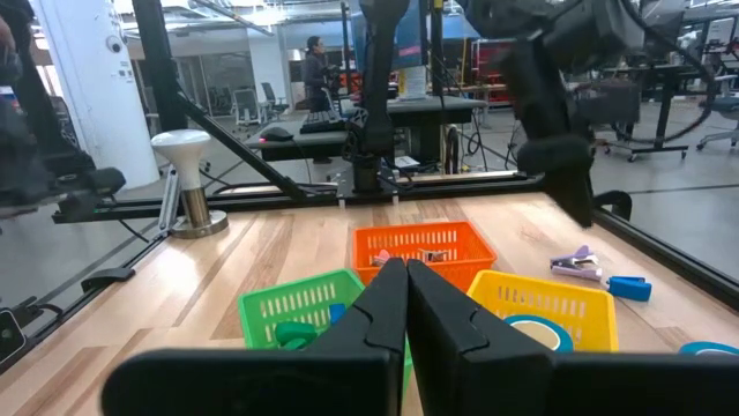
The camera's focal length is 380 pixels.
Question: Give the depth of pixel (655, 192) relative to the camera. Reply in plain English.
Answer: It's 2.7 metres away.

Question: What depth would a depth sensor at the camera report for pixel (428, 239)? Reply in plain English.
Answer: 0.5 metres or so.

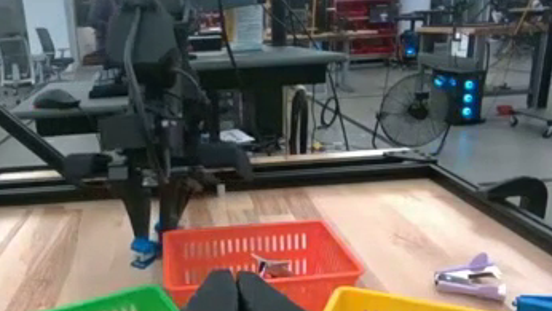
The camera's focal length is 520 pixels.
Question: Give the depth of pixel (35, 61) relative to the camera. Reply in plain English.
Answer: It's 3.9 metres away.

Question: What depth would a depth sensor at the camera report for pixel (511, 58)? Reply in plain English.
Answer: 4.6 metres or so.

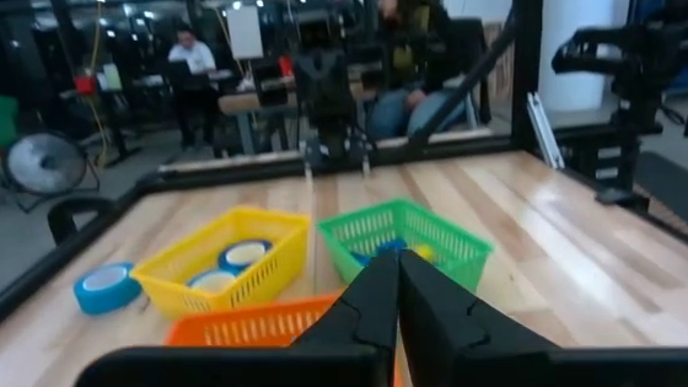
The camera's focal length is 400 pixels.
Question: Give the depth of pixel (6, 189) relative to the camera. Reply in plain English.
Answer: It's 3.8 metres away.

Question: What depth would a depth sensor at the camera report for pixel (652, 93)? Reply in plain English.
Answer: 0.7 metres or so.

